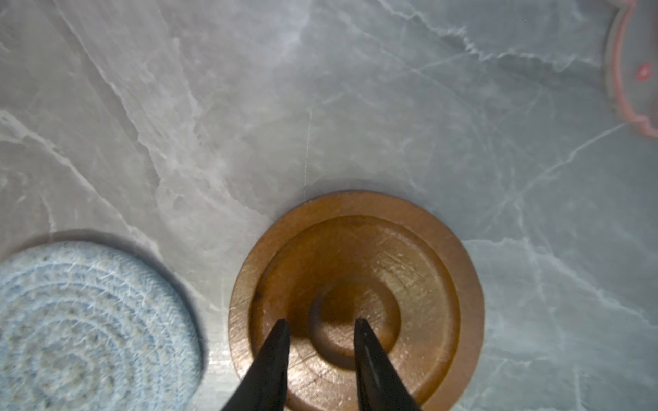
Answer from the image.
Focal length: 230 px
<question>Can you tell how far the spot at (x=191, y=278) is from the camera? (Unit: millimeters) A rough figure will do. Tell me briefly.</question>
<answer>The depth is 109 millimeters.</answer>
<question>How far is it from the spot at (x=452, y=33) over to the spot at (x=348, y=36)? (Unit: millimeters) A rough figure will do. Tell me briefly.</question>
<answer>I get 45 millimeters.</answer>
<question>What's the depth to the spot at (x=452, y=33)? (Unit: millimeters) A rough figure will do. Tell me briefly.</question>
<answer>The spot at (x=452, y=33) sits about 100 millimeters away.</answer>
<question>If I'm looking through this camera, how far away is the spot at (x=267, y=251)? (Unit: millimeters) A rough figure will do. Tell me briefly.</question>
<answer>Close to 97 millimeters.</answer>
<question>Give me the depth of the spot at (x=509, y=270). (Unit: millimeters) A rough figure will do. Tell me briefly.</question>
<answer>It's about 110 millimeters away.</answer>
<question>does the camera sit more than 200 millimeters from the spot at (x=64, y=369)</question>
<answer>no</answer>
